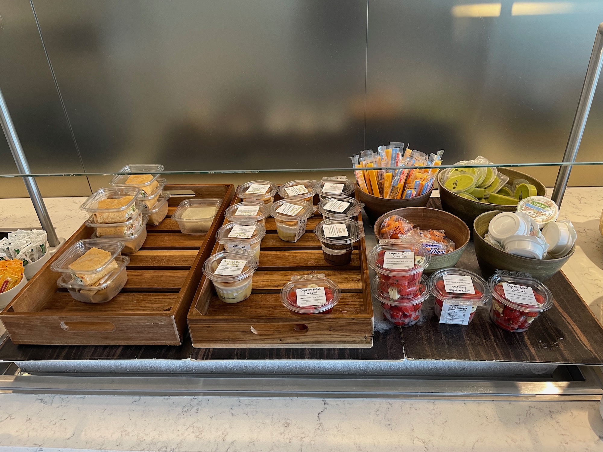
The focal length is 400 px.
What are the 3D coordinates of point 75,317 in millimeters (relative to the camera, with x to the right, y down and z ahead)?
(-573, 232, 1022)

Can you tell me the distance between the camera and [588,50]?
2076 millimetres

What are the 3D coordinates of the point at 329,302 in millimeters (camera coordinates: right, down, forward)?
(73, 196, 1034)

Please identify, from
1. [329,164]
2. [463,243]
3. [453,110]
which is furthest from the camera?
[453,110]

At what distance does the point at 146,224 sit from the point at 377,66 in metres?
1.48

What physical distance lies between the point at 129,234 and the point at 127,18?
1.40 m

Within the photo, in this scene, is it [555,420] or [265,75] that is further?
[265,75]

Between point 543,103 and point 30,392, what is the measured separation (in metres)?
2.62

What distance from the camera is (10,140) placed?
4.39 ft

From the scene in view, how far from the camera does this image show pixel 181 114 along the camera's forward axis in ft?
7.64

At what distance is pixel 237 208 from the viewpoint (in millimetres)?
1411

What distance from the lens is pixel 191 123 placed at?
235 centimetres

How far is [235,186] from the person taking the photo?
1646mm

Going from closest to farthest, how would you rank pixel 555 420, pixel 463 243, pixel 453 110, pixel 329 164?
pixel 555 420
pixel 463 243
pixel 329 164
pixel 453 110

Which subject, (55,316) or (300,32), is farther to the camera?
(300,32)

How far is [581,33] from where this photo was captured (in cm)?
205

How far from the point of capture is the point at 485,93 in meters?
2.23

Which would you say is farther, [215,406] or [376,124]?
[376,124]

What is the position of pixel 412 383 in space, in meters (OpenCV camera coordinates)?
(0.30, 0.42, 1.07)

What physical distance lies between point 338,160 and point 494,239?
135 centimetres

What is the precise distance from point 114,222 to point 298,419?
84 centimetres

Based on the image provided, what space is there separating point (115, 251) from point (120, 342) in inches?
11.5

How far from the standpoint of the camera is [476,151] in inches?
94.3
